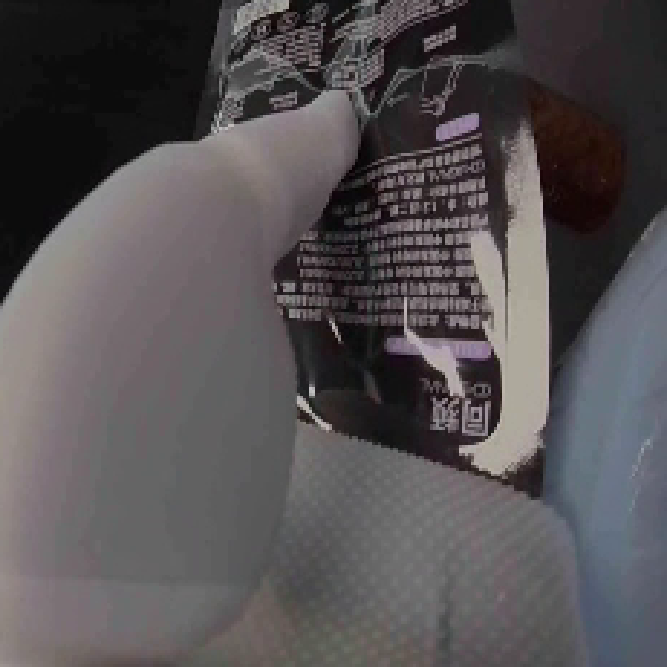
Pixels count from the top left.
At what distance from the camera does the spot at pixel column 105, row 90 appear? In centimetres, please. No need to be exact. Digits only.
69
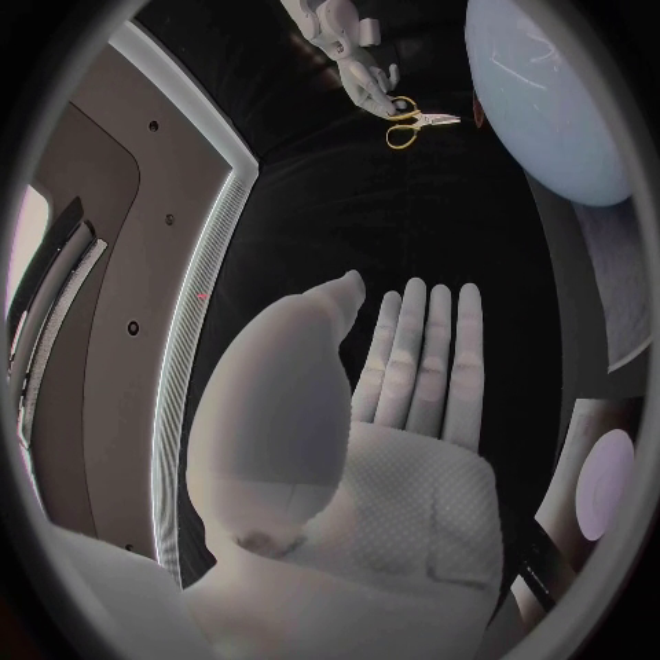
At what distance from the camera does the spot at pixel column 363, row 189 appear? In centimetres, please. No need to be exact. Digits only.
78
